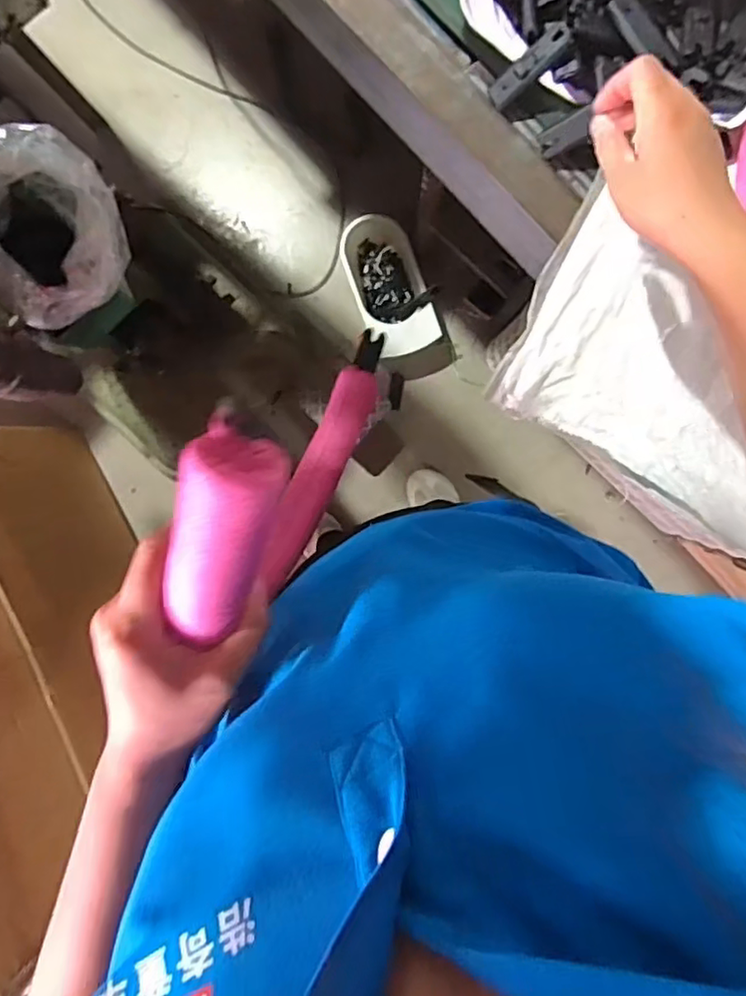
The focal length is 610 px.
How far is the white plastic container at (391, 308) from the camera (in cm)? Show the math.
Opposite edges: (359, 217), (426, 377)
Real size ≈ 38.6 cm
Size in pixels = sqrt((426 - 359)^2 + (377 - 217)^2) = 173 px
Distance from the camera = focal length * real size / size in pixels = 610 * 38.6 / 173 = 136.1 cm
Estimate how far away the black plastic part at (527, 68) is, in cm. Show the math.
Opposite edges: (495, 107), (572, 31)
Real size ≈ 9.6 cm
Size in pixels = sqrt((572 - 495)^2 + (107 - 31)^2) = 108 px
Distance from the camera = focal length * real size / size in pixels = 610 * 9.6 / 108 = 54.2 cm
